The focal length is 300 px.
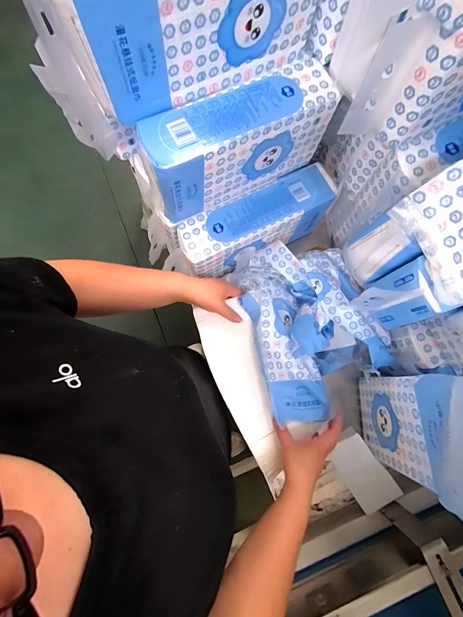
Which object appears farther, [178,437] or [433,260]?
[433,260]

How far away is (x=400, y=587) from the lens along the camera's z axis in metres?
0.459

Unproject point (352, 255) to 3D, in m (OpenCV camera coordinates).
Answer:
(0.225, -0.098, 0.550)

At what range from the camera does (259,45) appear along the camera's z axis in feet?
1.352

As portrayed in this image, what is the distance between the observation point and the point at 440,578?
1.489ft

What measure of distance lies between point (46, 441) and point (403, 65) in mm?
523

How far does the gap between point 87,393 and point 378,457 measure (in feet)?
1.854

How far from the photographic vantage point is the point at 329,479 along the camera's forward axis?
63.2 cm

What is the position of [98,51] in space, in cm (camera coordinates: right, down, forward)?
(-14.5, -28.1, 32.3)

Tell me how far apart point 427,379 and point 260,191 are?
0.437m

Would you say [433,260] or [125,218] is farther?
[125,218]

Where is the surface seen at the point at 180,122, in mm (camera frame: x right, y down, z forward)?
(-72, -265, 421)

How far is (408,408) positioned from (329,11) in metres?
0.579

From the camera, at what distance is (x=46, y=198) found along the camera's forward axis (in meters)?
1.571

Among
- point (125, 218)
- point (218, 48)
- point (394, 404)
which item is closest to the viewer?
point (218, 48)

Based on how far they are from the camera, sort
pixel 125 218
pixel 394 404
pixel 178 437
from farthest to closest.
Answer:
pixel 125 218
pixel 394 404
pixel 178 437

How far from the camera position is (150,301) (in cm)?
50.1

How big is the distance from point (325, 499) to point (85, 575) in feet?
1.854

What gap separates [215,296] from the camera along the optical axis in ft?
1.806

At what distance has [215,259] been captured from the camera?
0.579 meters

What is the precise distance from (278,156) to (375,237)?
8.64 inches

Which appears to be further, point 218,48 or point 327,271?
point 327,271

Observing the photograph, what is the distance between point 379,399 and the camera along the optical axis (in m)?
0.575
